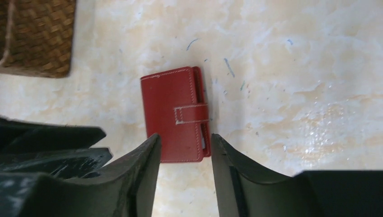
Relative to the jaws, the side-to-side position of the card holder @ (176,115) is 0.013 meters to the left.
